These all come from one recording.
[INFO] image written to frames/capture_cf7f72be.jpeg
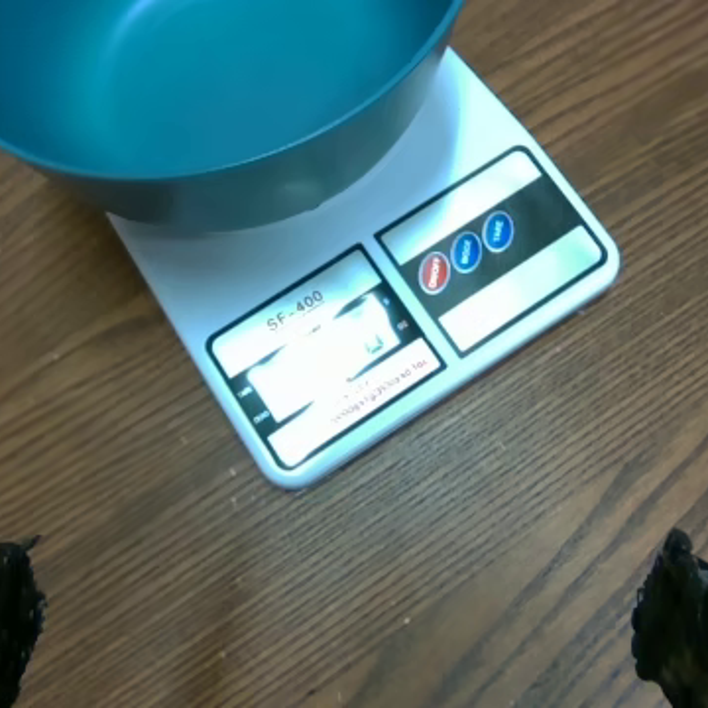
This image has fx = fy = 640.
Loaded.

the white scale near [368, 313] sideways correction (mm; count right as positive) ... 7
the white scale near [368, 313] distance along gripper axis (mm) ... 142
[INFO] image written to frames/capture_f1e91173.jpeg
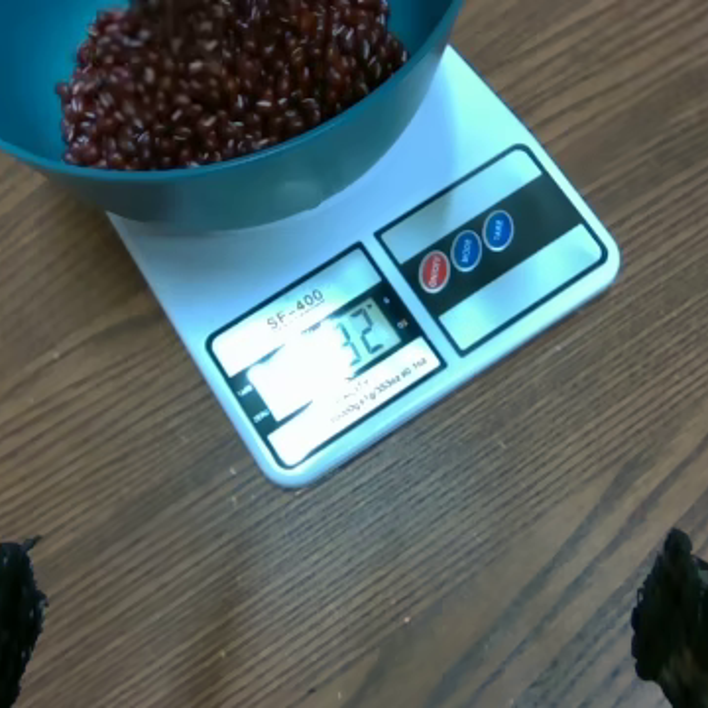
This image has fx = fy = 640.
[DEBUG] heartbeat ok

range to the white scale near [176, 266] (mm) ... 238
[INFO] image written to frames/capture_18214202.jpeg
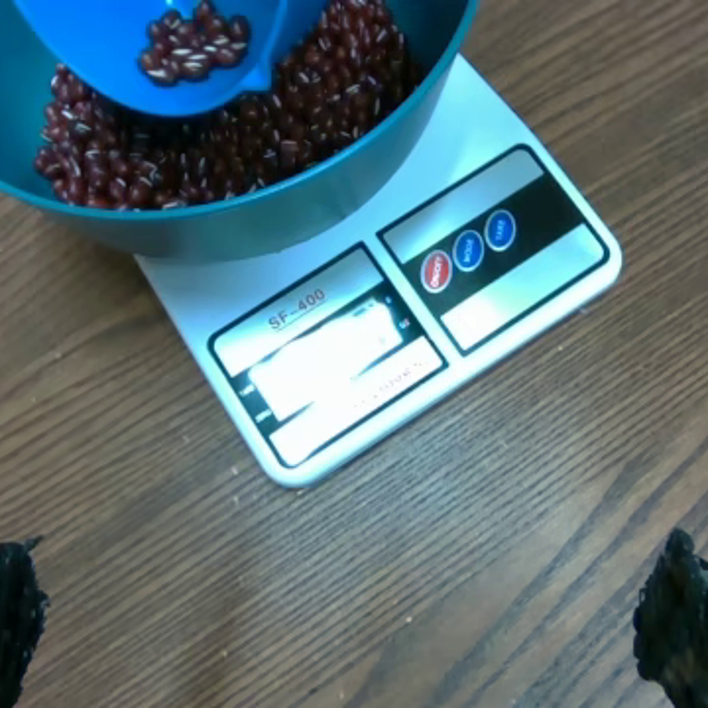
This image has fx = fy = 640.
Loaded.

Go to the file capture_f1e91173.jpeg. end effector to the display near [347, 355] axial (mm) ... 133
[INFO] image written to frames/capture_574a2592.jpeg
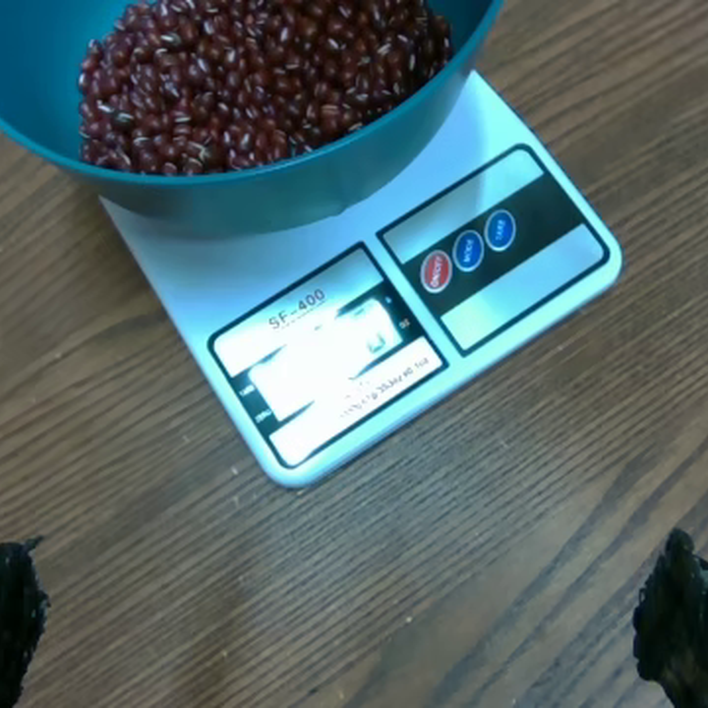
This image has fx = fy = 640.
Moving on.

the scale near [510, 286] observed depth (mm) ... 231
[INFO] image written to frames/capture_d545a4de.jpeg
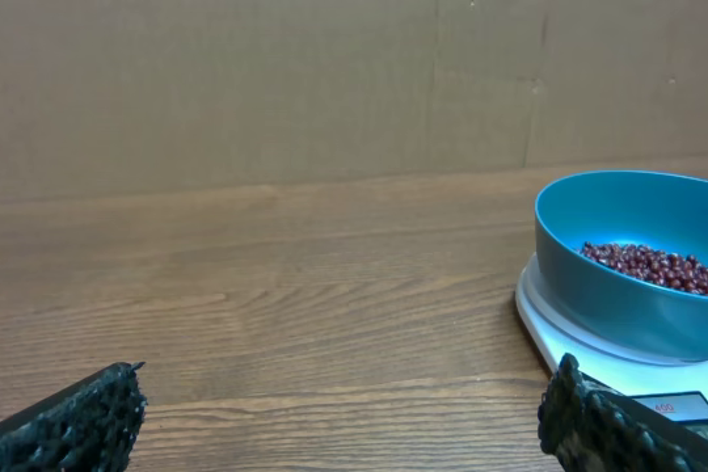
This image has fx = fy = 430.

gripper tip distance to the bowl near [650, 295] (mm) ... 206
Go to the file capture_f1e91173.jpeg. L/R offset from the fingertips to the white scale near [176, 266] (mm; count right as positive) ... -65
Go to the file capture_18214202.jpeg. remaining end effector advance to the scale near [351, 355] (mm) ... 133
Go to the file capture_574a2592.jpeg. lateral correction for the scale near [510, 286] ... right
